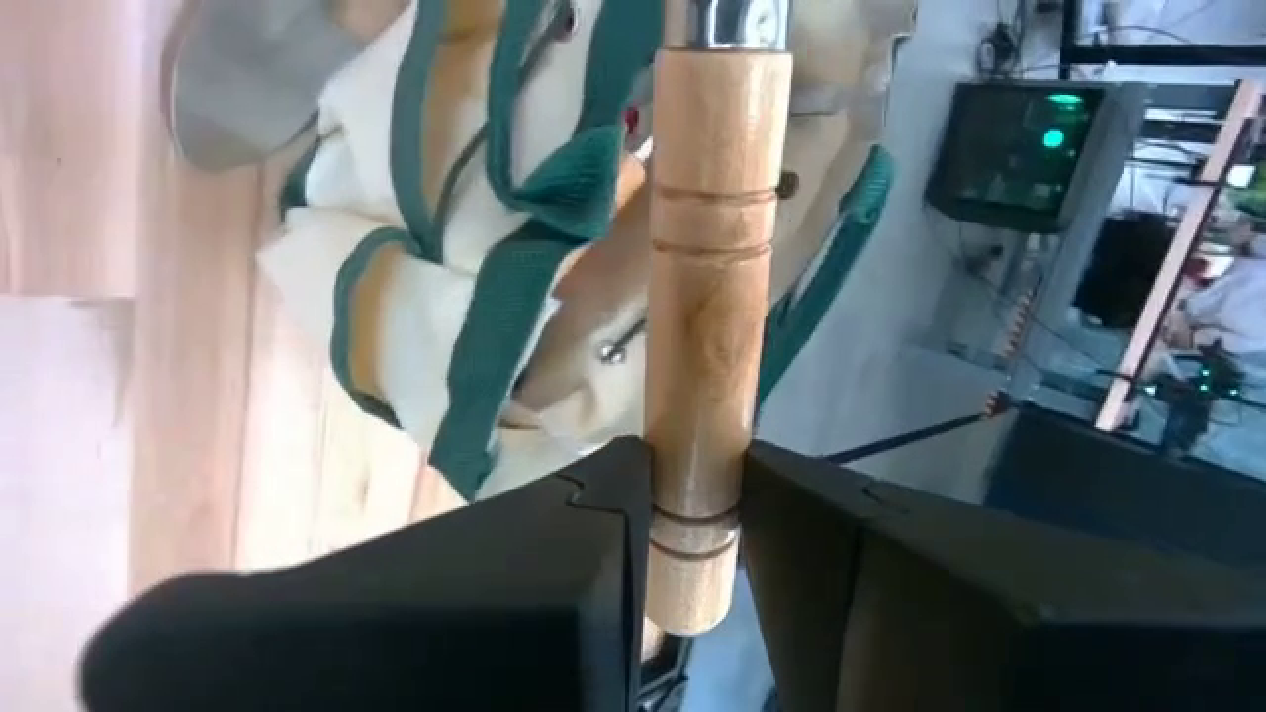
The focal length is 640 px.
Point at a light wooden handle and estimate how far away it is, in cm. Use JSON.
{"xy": [723, 89], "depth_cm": 7.0}
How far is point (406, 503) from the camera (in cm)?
30.9
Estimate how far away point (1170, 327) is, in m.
2.66
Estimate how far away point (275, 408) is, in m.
0.25
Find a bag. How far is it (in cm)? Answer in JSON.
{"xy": [450, 228], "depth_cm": 15.7}
